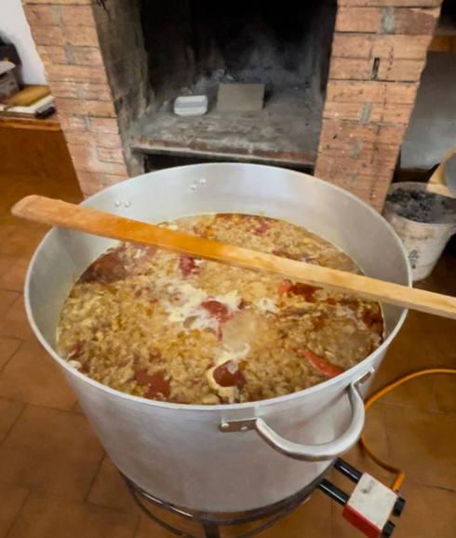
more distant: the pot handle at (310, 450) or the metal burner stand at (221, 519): the metal burner stand
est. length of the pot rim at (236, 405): 0.455 metres
